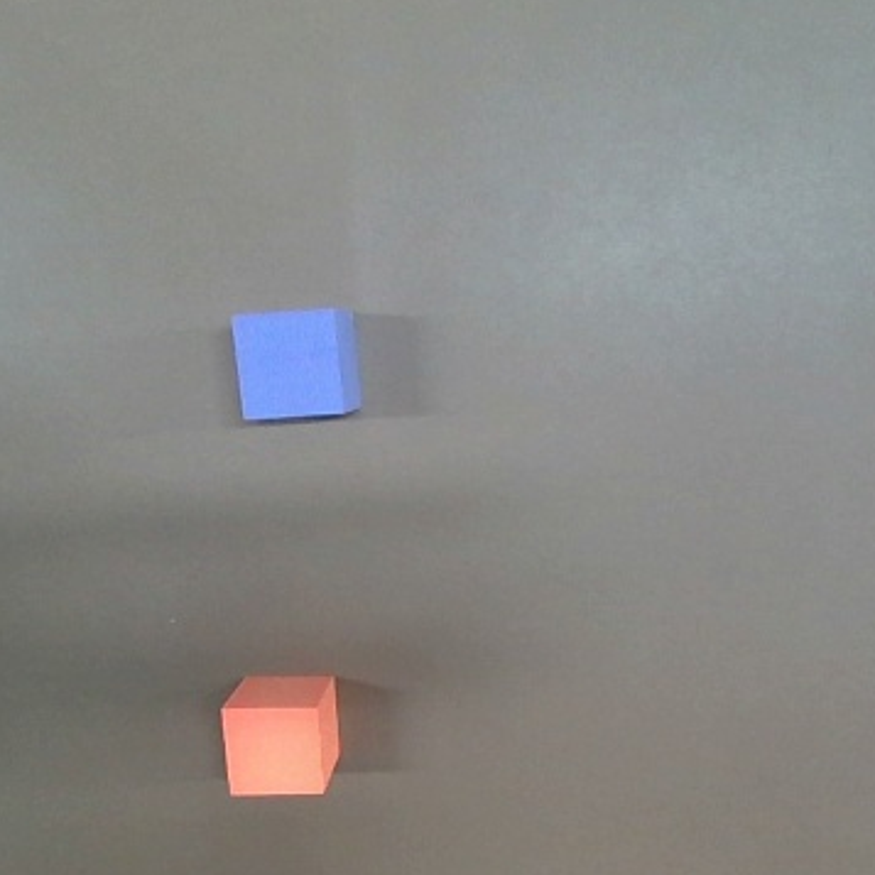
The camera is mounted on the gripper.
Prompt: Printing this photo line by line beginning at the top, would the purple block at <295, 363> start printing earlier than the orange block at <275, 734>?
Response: yes

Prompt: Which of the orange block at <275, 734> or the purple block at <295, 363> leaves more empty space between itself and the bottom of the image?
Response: the purple block

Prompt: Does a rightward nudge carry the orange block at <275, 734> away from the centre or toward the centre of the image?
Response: toward the centre

